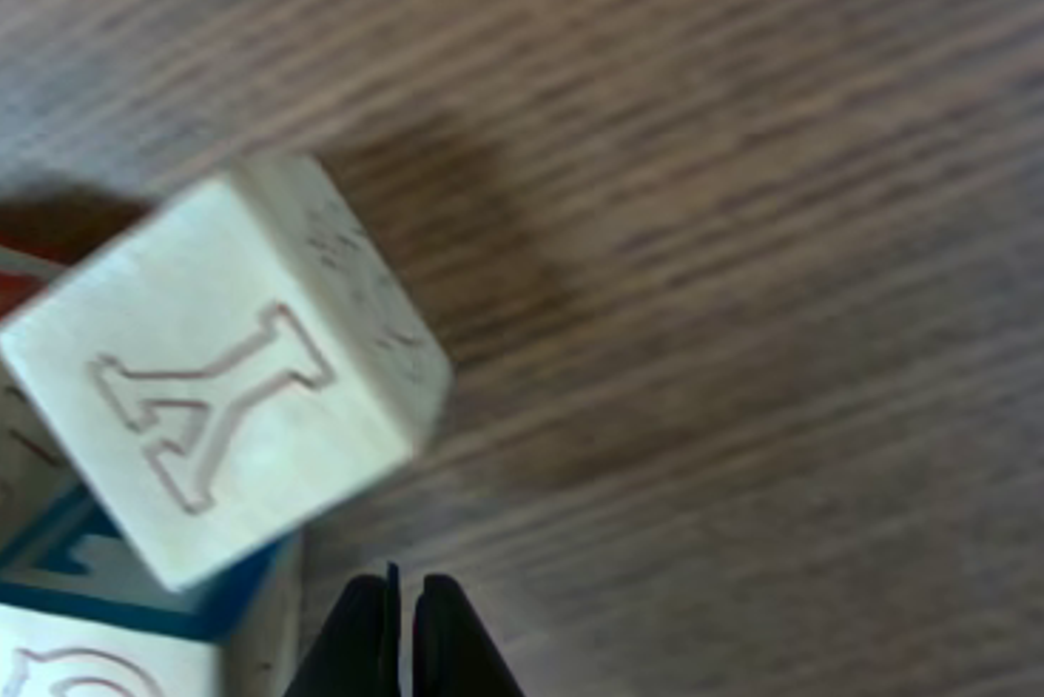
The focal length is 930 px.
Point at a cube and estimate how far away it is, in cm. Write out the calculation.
Location: (226, 357)
Edge pixels: (137, 224), (326, 508)
Size in pixels = √((326 − 137)² + (508 − 224)²) = 341 px
Real size ≈ 3.0 cm
Distance from the camera = focal length × real size / size in pixels = 930 × 3.0 / 341 = 8.2 cm
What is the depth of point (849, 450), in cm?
10.4
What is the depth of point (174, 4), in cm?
10.7
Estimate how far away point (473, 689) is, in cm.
6.8
